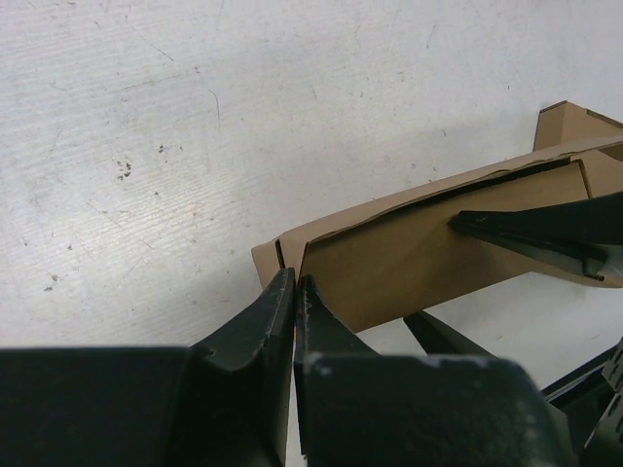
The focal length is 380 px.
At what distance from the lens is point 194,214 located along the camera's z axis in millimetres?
245

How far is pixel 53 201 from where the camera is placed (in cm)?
22.5

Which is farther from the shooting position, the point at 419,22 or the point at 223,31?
the point at 419,22

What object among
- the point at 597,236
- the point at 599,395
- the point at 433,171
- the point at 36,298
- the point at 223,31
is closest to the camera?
the point at 597,236

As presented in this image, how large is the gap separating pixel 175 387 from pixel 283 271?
0.109 metres

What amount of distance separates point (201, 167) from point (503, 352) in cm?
26.6

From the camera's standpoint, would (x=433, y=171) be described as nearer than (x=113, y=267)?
No

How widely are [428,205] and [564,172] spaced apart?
0.077 metres

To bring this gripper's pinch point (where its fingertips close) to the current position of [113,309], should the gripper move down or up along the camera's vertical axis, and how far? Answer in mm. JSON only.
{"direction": "down", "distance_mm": 27}

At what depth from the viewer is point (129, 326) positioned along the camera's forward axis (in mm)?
233

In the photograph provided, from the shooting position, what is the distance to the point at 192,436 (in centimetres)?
3.5

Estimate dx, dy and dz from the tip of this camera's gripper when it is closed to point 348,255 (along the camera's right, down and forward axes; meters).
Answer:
(0.024, -0.009, 0.037)

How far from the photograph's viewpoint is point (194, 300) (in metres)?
0.243

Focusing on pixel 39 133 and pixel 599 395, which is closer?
pixel 39 133

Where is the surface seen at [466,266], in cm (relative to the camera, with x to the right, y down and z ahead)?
(8.2, 1.5, 20.0)

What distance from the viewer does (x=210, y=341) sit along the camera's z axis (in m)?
0.081

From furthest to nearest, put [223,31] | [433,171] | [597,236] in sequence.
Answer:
[433,171] → [223,31] → [597,236]

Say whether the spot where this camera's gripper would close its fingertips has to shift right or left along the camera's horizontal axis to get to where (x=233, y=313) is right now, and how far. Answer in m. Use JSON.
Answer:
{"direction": "left", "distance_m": 0.045}

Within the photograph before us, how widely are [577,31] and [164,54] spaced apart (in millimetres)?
345

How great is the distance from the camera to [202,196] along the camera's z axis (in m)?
0.247

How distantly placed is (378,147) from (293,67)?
0.082 m

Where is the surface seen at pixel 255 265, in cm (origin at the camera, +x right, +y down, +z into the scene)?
(-3.5, 1.8, 25.2)

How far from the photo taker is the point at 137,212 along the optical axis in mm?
237

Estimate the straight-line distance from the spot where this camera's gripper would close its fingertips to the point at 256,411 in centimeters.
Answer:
9.7

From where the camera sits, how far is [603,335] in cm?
32.6

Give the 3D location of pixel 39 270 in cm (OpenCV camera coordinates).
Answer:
(-15.8, 1.9, 22.2)

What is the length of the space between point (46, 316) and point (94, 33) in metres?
0.175
